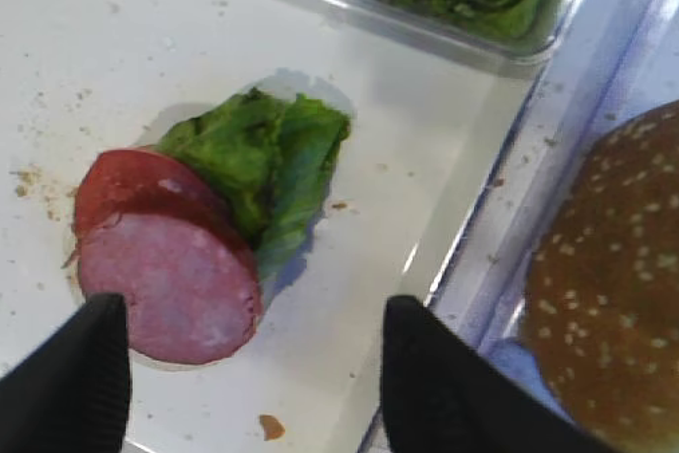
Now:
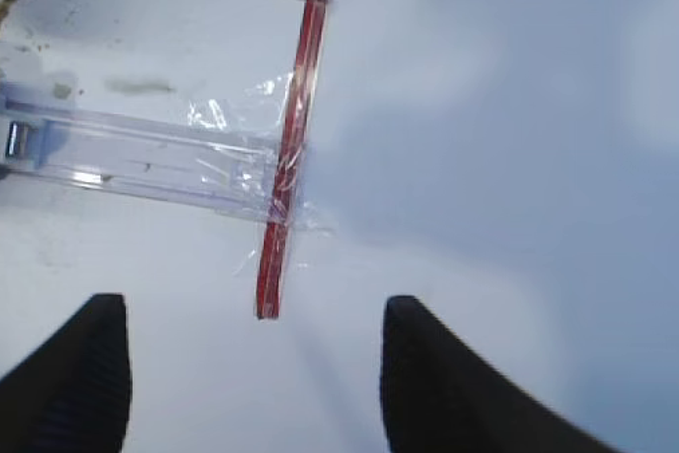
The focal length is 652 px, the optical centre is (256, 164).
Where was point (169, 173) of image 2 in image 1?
out of view
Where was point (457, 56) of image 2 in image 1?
out of view
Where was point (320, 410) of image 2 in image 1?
out of view
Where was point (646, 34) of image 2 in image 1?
out of view
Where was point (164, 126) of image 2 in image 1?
out of view
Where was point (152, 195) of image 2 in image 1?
out of view
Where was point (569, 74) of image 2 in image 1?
out of view
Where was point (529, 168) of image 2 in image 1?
out of view
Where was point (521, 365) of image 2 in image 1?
out of view
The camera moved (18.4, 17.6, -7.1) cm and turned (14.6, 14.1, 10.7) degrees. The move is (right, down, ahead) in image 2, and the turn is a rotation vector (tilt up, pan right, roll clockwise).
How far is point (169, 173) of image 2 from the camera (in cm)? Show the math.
Match in image 1: out of view, so can't triangulate
Estimated depth: about 30.8 cm
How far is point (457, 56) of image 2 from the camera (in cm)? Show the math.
Match in image 1: out of view, so can't triangulate
Estimated depth: about 31.0 cm
